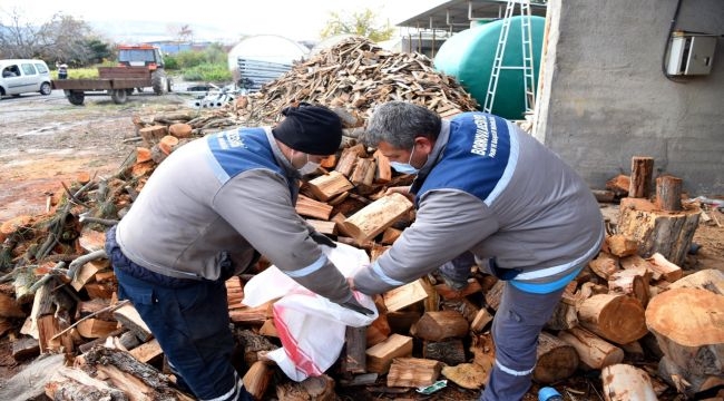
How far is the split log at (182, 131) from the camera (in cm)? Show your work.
Edges: (168, 131), (192, 129)
Physical size ≈ 28.6 cm
Size in pixels = √((192 - 168)² + (131 - 129)²) = 24 px
Focal length ≈ 450 px
Depth = focal length × physical size / size in pixels = 450 × 28.6 / 24 = 536.2 cm
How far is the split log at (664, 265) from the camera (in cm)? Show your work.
Edges: (648, 257), (679, 279)
Physical size ≈ 25.3 cm
Size in pixels = √((679 - 648)² + (279 - 257)²) = 38 px
Depth = focal length × physical size / size in pixels = 450 × 25.3 / 38 = 299.6 cm
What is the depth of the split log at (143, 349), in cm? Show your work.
Edges: (134, 357), (159, 344)
Physical size ≈ 16.6 cm
Size in pixels = √((159 - 134)² + (357 - 344)²) = 28 px
Depth = focal length × physical size / size in pixels = 450 × 16.6 / 28 = 266.8 cm
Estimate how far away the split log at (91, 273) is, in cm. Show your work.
Edges: (73, 288), (106, 259)
Physical size ≈ 29.9 cm
Size in pixels = √((106 - 73)² + (288 - 259)²) = 44 px
Depth = focal length × physical size / size in pixels = 450 × 29.9 / 44 = 305.8 cm
